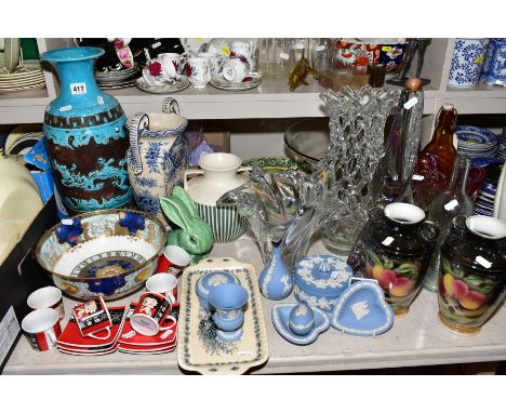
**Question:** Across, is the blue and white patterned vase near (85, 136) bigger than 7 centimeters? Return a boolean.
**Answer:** True

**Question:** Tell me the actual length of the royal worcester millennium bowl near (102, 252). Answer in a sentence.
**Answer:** It measures roughly 26 centimeters.

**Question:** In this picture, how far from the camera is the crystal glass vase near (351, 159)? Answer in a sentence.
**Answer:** It's 142 centimeters away.

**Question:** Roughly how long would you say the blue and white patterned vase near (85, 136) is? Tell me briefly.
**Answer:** Looks like 32 centimeters.

